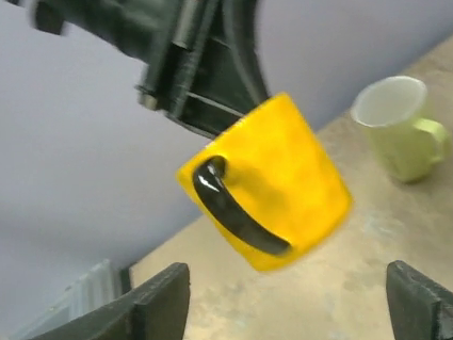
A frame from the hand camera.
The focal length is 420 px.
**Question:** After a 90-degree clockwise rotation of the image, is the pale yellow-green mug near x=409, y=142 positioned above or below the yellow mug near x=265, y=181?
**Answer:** below

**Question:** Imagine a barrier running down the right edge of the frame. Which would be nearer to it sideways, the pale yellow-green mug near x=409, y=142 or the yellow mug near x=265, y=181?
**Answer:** the pale yellow-green mug

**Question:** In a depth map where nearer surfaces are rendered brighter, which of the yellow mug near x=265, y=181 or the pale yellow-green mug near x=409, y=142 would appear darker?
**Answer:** the pale yellow-green mug

